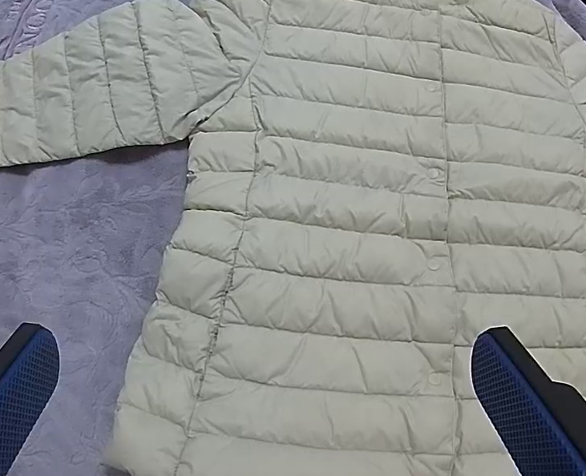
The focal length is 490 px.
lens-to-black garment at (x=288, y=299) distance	No black garment visible
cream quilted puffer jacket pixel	(x=385, y=199)
